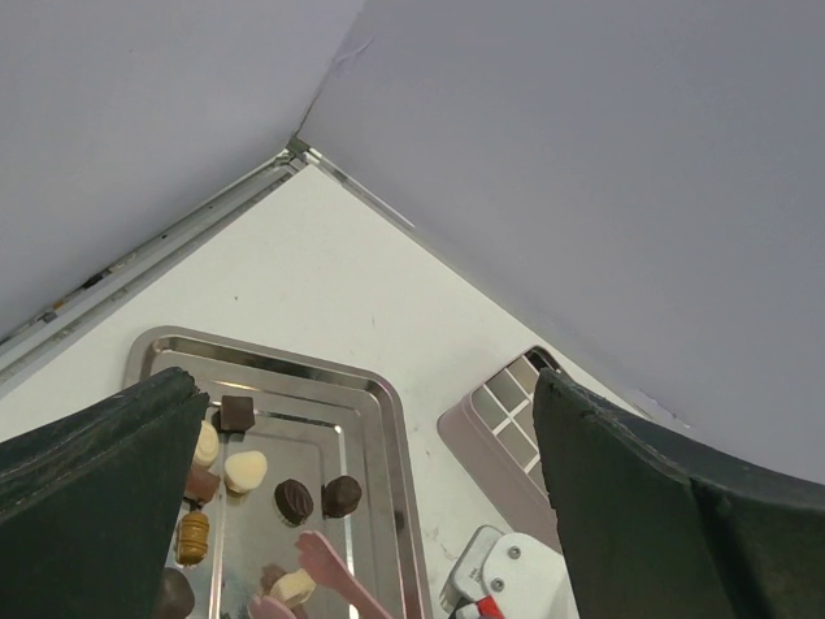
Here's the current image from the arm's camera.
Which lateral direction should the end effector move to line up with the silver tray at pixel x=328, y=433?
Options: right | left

left

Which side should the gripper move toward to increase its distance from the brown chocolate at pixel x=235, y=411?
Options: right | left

right

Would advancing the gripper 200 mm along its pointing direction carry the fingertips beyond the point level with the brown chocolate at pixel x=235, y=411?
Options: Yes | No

Yes

